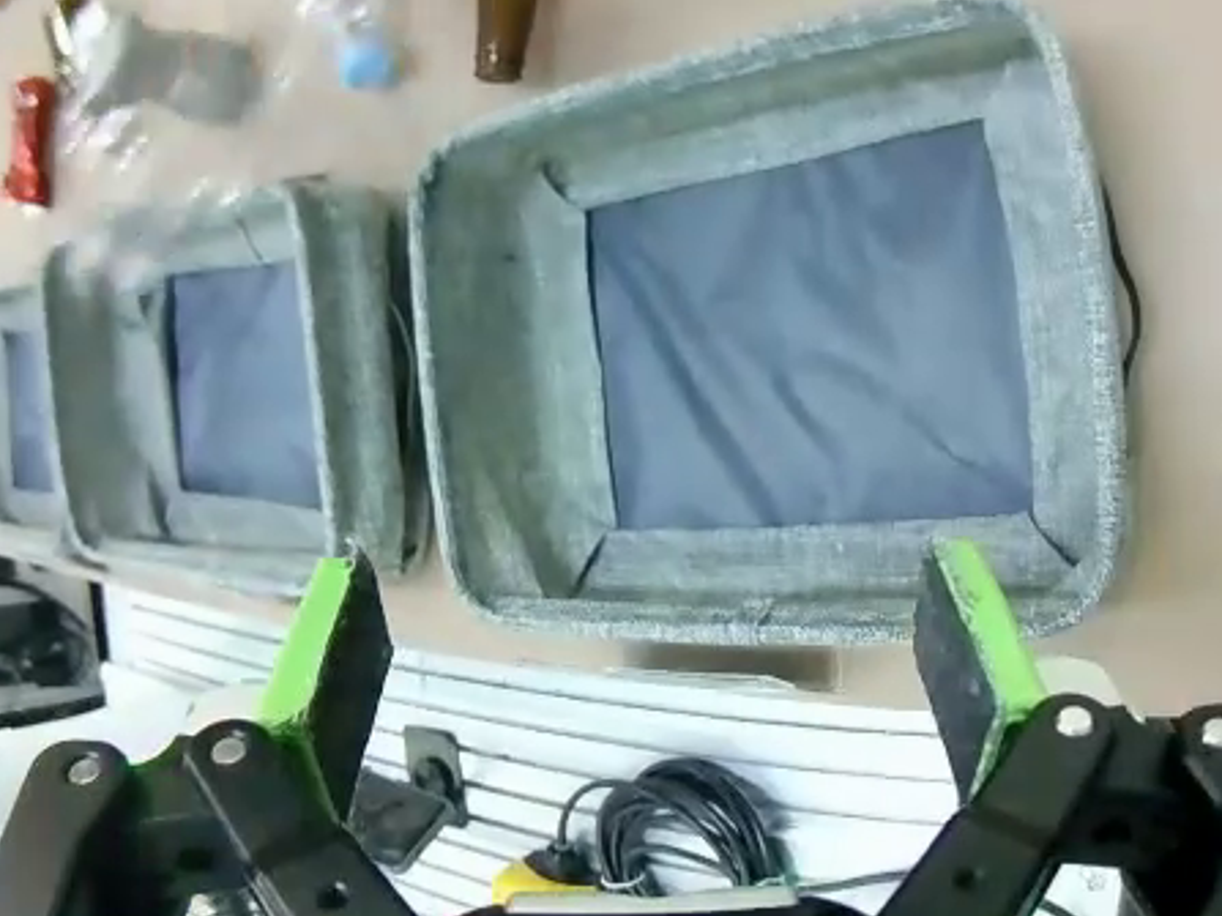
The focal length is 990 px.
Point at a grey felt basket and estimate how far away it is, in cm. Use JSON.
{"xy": [766, 302], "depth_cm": 43.8}
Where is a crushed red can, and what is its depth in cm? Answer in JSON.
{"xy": [36, 91], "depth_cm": 79.7}
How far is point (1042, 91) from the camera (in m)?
0.360
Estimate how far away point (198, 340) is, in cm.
66.8
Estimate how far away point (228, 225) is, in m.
0.587
